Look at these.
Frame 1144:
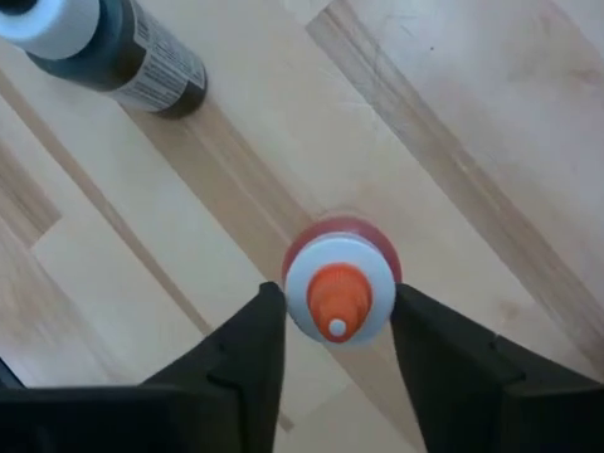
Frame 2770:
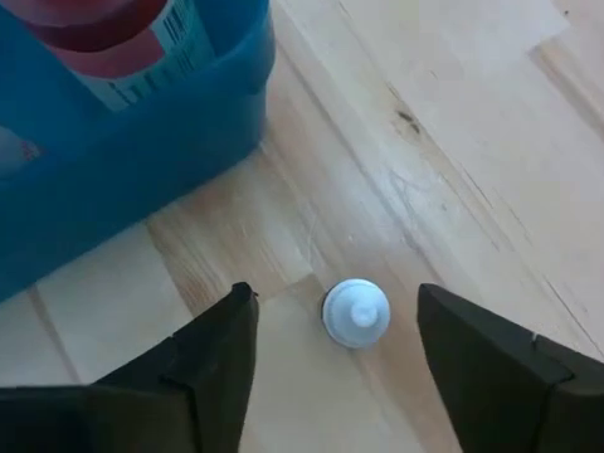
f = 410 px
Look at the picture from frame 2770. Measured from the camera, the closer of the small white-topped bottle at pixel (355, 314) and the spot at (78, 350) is the small white-topped bottle at pixel (355, 314).
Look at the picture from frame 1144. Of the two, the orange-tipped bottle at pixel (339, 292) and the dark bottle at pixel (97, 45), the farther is the dark bottle.
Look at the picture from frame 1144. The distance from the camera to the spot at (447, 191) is 19 centimetres.
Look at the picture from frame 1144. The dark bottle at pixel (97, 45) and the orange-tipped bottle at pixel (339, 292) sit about 10 centimetres from each other.
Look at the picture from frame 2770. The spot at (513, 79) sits 15 centimetres from the camera.
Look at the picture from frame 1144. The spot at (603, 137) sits 18 centimetres from the camera.
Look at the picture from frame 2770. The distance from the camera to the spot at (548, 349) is 7 centimetres.
